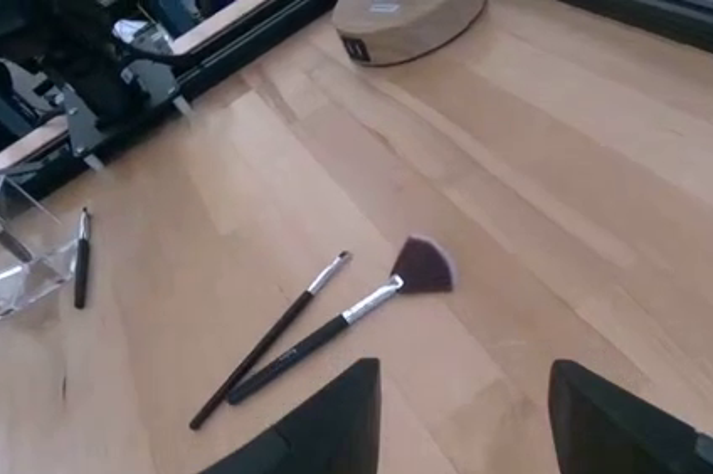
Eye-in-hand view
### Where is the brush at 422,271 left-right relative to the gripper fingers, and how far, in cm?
0.5cm to the left.

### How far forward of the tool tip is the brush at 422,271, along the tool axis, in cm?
Approx. 21.8cm.

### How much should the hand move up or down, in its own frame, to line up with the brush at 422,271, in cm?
4.0cm down.

